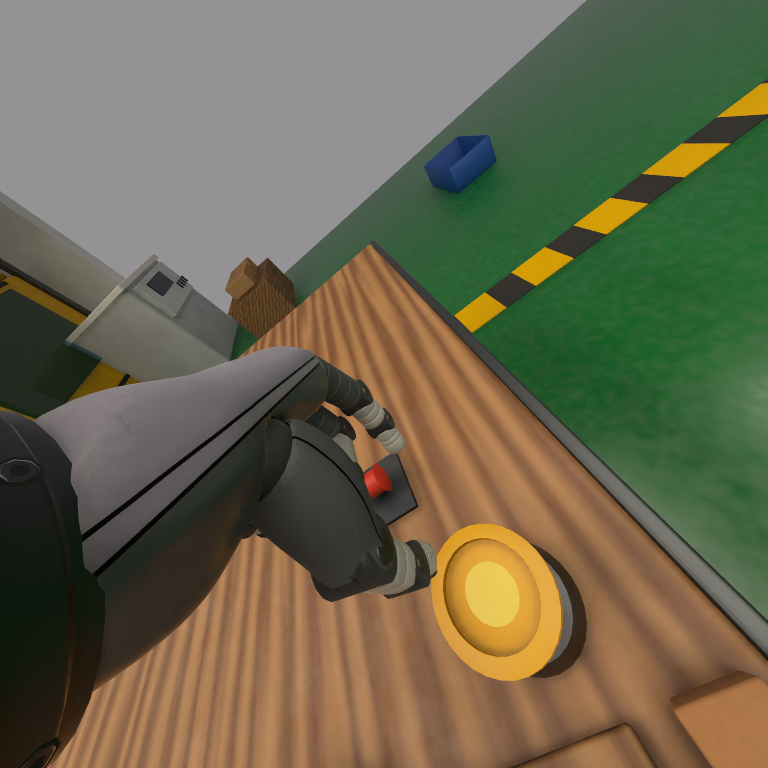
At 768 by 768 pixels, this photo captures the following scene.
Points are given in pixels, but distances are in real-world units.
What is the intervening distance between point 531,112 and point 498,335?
108.93 inches

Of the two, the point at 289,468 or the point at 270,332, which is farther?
the point at 270,332

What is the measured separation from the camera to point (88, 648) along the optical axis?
3.6 cm

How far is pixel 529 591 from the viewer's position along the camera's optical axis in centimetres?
22.4

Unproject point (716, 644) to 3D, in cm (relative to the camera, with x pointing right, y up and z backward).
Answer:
(25.0, -19.6, -22.2)

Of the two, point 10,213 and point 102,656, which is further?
point 10,213

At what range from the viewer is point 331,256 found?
3.811 meters

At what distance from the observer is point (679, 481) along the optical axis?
854mm

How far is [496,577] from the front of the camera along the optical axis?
24.1 centimetres

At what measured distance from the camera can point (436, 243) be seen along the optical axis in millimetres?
2439

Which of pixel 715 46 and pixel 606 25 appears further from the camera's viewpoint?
pixel 606 25

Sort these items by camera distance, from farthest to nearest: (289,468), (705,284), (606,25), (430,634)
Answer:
(606,25) → (705,284) → (430,634) → (289,468)

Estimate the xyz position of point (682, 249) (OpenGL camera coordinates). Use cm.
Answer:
(124.1, 55.9, -123.0)

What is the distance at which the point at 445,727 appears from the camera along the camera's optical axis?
0.280m

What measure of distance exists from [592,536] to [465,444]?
17.3 centimetres

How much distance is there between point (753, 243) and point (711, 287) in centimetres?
22.6

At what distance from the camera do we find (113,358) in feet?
10.792

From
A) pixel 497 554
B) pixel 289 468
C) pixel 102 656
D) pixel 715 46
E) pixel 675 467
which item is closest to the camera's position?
pixel 102 656

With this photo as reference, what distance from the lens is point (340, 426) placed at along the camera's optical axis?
0.160 meters

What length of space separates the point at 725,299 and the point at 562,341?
0.504m

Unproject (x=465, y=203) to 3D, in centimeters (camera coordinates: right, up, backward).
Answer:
(70.0, 155.0, -254.0)

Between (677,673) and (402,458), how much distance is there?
1.094ft
